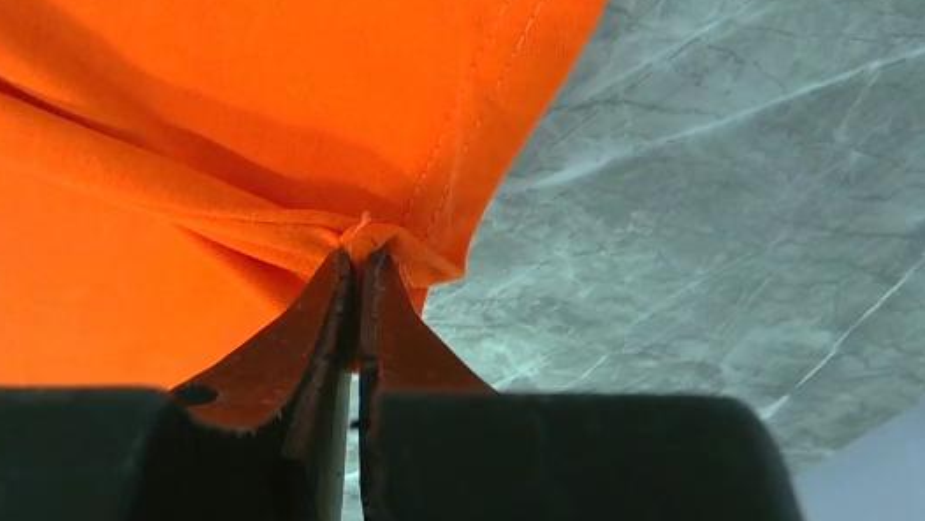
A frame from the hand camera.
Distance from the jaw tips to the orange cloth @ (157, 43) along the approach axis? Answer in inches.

1.7

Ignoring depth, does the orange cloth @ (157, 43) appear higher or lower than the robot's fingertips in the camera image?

higher

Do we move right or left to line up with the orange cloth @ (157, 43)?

left

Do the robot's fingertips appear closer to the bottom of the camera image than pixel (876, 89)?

yes

